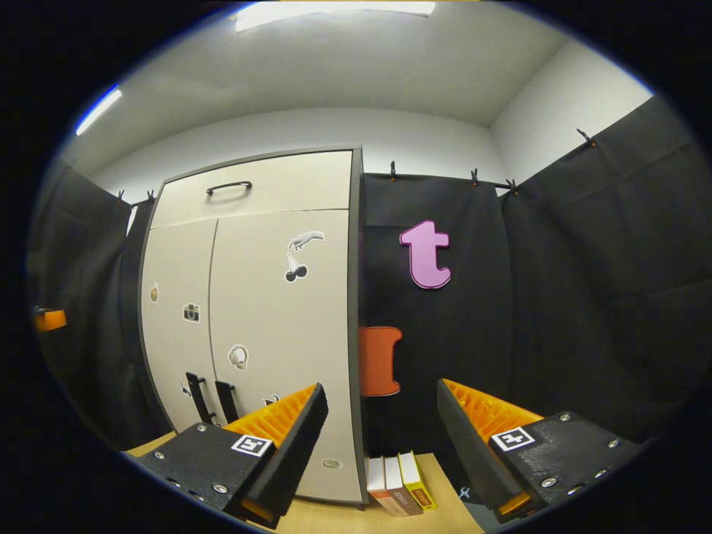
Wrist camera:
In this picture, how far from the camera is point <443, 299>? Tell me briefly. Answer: The camera sees point <443, 299> at a depth of 79.8 cm.
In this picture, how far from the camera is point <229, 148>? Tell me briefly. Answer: The camera sees point <229, 148> at a depth of 147.8 cm.
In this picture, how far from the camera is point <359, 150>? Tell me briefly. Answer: The camera sees point <359, 150> at a depth of 46.6 cm.
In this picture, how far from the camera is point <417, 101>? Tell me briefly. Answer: The camera sees point <417, 101> at a depth of 166.2 cm.
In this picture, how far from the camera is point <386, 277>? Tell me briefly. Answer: The camera sees point <386, 277> at a depth of 81.8 cm.
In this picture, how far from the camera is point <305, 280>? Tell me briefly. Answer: The camera sees point <305, 280> at a depth of 39.7 cm.
